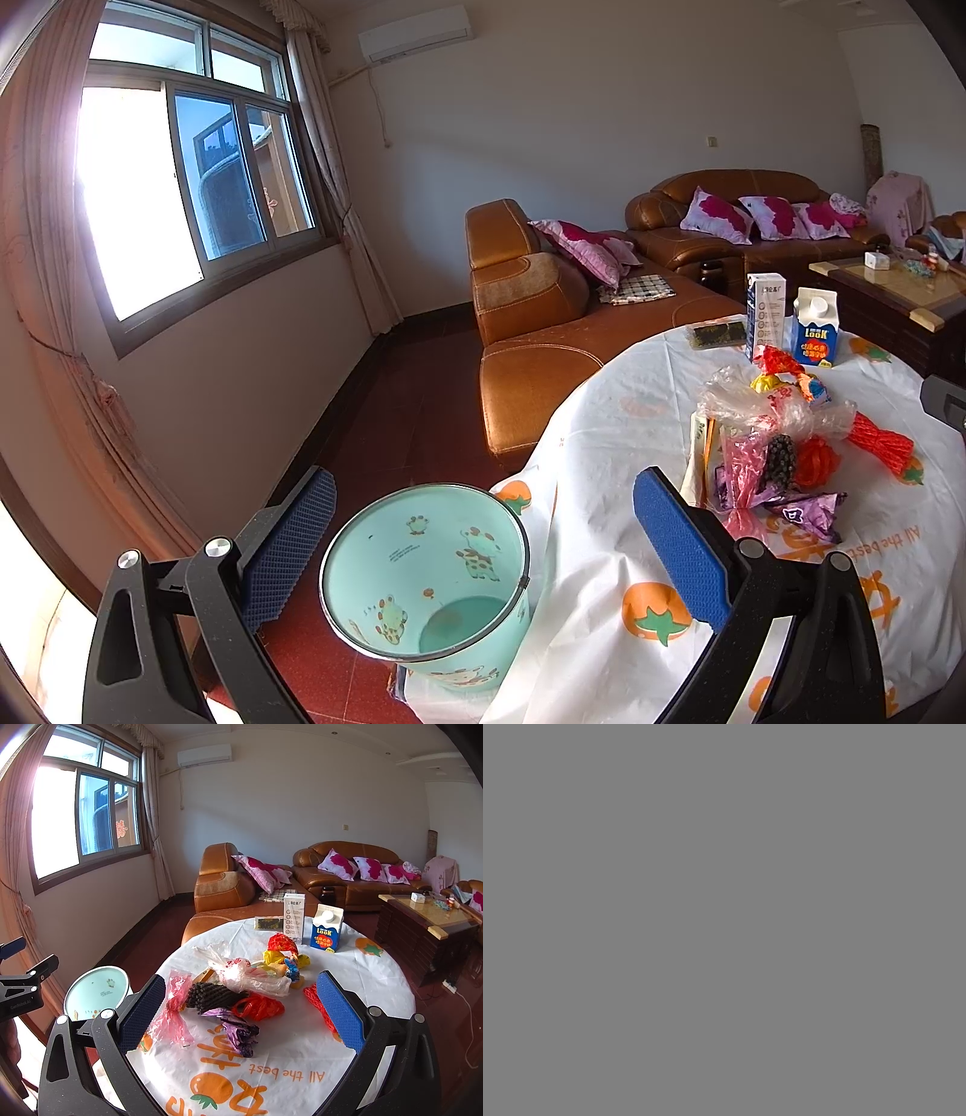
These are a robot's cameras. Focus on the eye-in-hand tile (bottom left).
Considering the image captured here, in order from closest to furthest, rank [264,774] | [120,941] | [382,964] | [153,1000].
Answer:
[153,1000] → [382,964] → [120,941] → [264,774]

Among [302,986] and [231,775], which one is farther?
[231,775]

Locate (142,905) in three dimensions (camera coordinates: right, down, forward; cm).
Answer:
(-123.4, -20.8, 216.4)

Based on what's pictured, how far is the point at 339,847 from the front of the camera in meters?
2.317

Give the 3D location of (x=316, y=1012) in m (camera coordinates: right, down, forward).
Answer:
(0.139, 0.162, 0.283)

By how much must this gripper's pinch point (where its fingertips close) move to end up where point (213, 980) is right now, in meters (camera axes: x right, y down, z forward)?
(-0.051, 0.079, 0.223)

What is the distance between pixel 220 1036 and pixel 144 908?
2317mm

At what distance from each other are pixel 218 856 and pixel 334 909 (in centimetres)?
138.8

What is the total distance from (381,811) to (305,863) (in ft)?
6.793

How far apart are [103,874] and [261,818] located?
2.220m

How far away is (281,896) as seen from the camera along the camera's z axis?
5.065 ft

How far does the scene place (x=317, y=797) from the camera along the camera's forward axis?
2244 mm

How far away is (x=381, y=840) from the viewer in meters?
2.406

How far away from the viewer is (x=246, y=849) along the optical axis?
104.79 inches

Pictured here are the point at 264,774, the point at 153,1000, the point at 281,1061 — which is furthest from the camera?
the point at 264,774

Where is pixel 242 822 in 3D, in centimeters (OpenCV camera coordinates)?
(5.1, -147.2, 249.2)

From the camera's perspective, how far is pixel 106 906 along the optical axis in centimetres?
147.1

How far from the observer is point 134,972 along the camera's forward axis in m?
1.365

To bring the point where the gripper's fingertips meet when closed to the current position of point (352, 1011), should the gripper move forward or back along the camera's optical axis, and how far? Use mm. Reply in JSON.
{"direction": "back", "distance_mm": 63}

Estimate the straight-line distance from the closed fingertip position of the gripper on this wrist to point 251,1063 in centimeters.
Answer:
18.1

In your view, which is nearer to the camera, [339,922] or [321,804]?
[339,922]

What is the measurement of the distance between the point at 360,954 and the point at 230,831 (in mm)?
2617

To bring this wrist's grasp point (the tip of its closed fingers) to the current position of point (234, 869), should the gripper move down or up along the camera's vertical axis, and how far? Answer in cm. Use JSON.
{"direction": "up", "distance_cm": 49.2}

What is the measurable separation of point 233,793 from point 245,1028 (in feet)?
9.564

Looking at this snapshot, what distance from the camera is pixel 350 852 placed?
2.282 meters

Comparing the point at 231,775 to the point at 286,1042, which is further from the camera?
the point at 231,775

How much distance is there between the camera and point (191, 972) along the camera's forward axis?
0.407m
